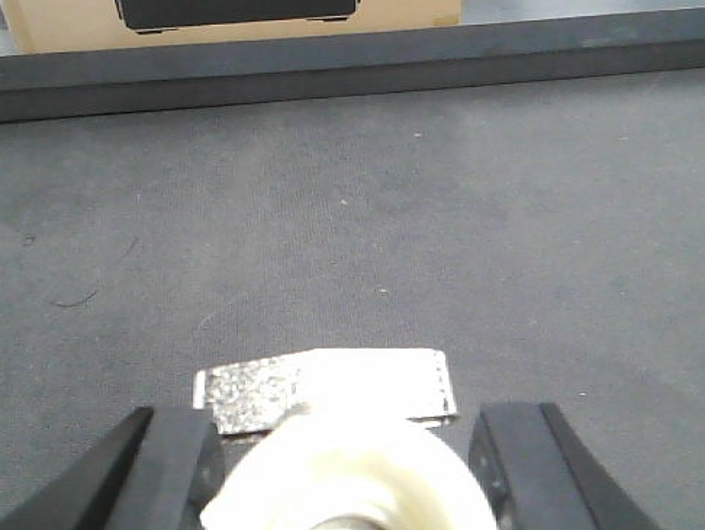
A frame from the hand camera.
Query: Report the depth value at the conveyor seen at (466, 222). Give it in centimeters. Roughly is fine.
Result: 68
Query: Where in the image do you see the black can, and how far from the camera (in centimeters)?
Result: Not found
